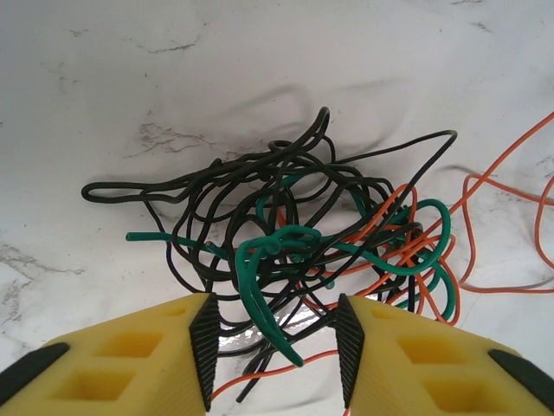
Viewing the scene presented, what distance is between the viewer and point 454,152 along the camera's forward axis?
6.48 inches

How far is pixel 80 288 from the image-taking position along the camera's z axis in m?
0.149

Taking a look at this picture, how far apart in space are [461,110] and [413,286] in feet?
0.288

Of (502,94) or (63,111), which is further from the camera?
(502,94)

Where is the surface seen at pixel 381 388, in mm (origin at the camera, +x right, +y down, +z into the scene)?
(20, 35, 64)

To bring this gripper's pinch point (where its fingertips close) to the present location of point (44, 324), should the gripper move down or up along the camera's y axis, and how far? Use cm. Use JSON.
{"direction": "down", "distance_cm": 2.2}

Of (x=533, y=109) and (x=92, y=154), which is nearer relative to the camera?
(x=92, y=154)

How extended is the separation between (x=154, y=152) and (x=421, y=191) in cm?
12.7

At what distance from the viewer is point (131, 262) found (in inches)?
5.93

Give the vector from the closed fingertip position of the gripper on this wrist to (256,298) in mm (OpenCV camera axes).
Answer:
(-6, -4, 1)

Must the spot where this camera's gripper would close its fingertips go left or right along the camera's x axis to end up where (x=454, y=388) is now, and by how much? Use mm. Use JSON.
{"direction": "right", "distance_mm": 31}

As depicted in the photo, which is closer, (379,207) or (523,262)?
(379,207)

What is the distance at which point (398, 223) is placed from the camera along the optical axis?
5.83 inches

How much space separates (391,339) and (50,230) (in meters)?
0.144

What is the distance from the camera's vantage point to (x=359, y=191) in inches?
6.06

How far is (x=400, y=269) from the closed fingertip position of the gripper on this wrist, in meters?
0.068

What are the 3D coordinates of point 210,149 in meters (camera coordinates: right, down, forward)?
(-0.029, -0.025, 0.149)

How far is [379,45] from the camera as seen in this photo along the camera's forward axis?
15.3cm

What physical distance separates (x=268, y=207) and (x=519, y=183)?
0.131 m

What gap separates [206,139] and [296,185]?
45 millimetres

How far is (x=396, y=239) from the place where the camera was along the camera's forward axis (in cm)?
14.8

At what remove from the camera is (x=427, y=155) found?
16.3cm

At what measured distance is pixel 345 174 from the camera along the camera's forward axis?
15.8 centimetres

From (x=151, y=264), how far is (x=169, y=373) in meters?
0.098

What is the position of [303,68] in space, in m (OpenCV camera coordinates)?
(0.012, -0.062, 0.150)
